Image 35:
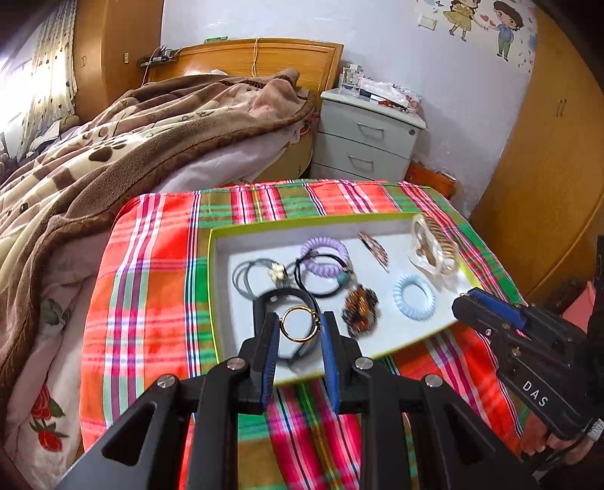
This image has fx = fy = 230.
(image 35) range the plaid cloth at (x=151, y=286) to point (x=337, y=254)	19.8 centimetres
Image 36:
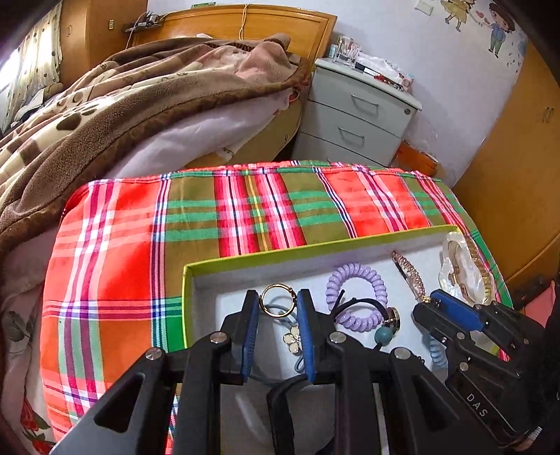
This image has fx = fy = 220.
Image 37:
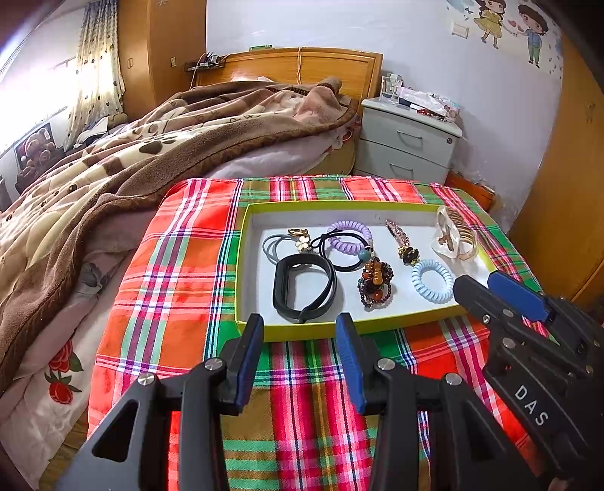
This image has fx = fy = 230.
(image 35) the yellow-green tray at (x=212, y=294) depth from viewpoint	17.3 centimetres
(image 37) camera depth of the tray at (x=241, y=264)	20.1 centimetres
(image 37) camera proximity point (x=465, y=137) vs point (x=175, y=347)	point (x=175, y=347)
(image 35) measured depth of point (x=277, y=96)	65.4 centimetres
